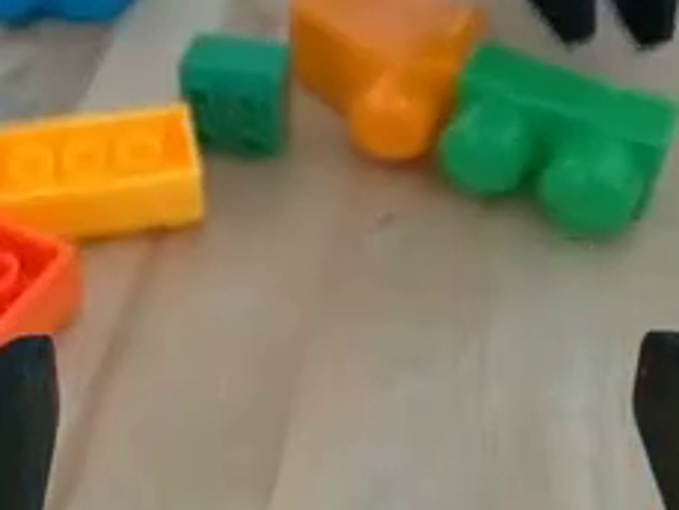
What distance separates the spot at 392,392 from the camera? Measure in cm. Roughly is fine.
That's 25 cm.
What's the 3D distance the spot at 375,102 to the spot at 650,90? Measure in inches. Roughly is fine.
My estimate is 4 in.
